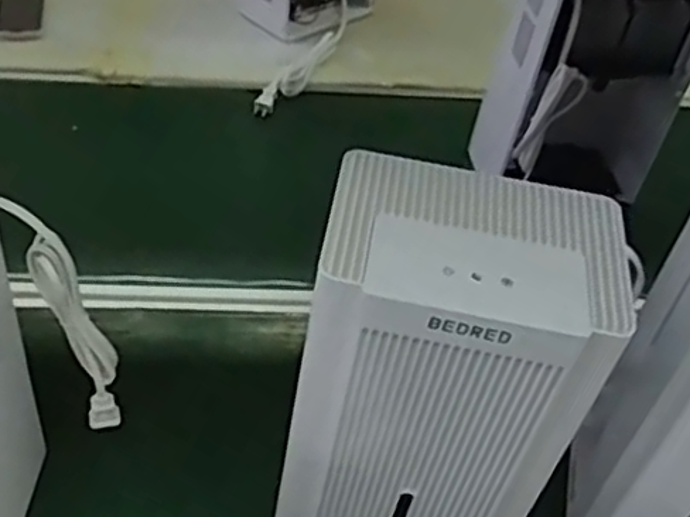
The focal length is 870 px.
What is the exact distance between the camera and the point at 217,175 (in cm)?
111.3

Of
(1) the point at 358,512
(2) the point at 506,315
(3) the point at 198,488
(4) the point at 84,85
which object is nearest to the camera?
(2) the point at 506,315

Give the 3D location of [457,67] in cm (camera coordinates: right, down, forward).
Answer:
(22.9, -39.4, 184.4)

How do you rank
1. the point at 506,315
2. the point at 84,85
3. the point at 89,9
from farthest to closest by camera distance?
the point at 89,9 > the point at 84,85 > the point at 506,315

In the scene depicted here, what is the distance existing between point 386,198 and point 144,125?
666 mm

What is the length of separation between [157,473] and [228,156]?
42.4 centimetres

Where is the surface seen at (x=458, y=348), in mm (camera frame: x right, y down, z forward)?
(69, 55, 540)

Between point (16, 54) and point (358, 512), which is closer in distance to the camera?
point (358, 512)

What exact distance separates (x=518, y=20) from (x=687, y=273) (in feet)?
1.54

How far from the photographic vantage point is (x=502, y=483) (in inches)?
24.99

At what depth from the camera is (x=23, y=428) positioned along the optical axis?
711 millimetres

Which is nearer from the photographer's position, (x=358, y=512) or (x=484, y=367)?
(x=484, y=367)

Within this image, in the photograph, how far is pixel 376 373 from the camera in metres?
0.57

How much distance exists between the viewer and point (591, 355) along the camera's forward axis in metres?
0.54

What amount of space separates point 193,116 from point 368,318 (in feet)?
2.40

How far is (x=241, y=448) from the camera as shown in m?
0.96

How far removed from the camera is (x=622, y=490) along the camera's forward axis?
2.351 ft

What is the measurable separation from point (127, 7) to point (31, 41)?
0.18 metres

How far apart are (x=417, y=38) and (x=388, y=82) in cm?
62.8

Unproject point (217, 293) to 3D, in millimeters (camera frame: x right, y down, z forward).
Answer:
(-145, 39, 979)

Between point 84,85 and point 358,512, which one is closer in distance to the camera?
point 358,512

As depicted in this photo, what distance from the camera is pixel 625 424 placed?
28.27 inches

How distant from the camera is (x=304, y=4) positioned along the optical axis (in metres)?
1.39
